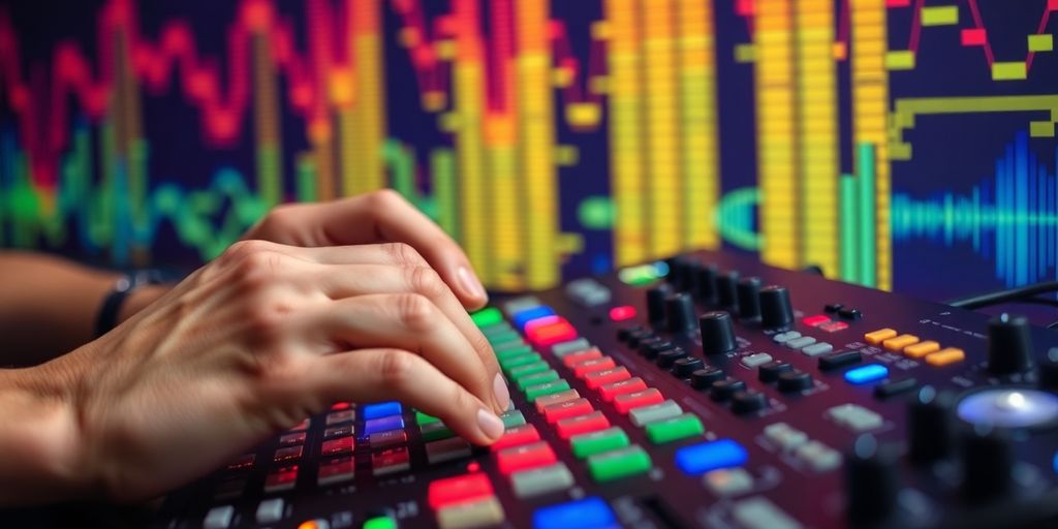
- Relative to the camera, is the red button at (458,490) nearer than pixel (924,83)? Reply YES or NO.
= YES
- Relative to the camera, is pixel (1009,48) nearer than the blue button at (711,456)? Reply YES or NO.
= NO
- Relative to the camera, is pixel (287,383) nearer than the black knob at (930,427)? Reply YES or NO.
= NO
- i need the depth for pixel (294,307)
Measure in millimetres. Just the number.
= 544
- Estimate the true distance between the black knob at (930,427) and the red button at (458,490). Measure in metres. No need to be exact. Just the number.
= 0.15
